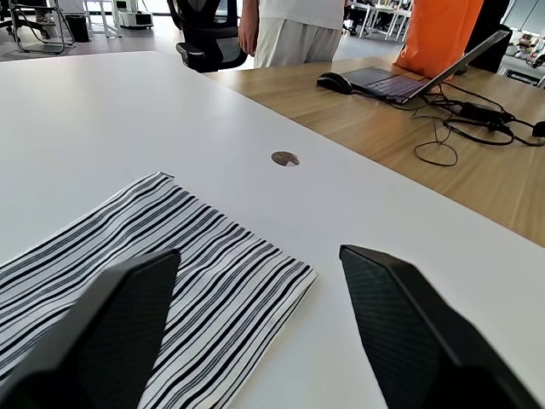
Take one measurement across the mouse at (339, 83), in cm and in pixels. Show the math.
True size ≈ 9.1 cm
Edges: (319, 76), (351, 88)
Size in pixels = √((351 − 319)² + (88 − 76)²) = 34 px
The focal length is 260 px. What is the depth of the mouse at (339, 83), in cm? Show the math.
Depth = focal length × true size / size in pixels = 260 × 9.1 / 34 = 69.6 cm
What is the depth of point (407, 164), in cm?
43.7
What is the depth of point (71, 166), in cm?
32.2
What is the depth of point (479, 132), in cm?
56.9
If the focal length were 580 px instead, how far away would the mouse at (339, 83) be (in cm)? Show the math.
Depth = focal length × true size / size in pixels = 580 × 9.1 / 34 = 155.2 cm
